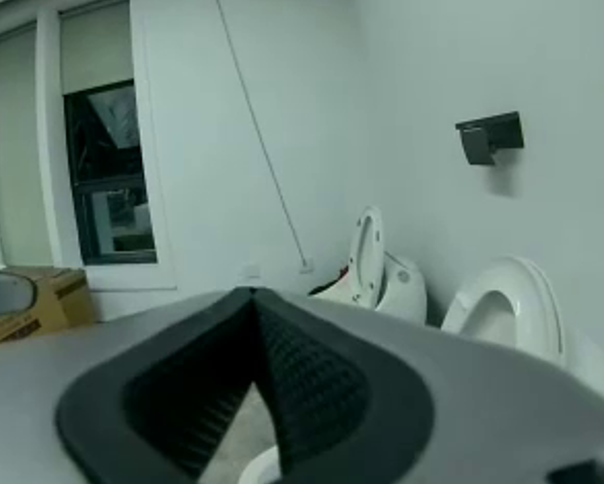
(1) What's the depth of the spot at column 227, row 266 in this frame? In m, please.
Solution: 2.04 m
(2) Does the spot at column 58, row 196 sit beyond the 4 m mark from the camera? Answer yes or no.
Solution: no
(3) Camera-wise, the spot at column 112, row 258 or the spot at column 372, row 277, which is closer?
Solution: the spot at column 372, row 277
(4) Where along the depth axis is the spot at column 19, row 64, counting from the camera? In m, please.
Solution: 1.67 m
